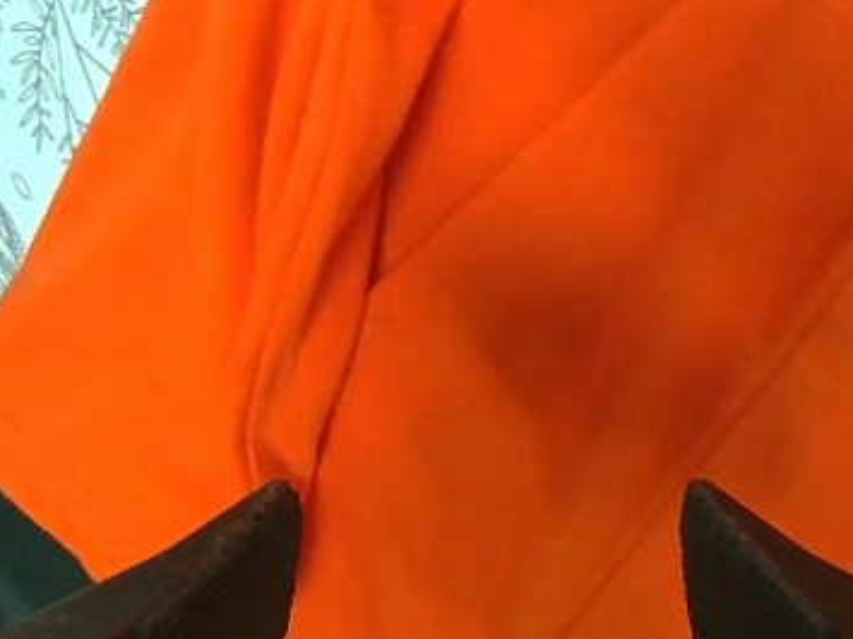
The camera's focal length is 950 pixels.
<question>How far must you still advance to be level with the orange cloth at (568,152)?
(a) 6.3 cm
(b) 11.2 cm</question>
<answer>a</answer>
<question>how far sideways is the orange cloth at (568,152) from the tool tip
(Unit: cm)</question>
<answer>Right: 1.4 cm.</answer>
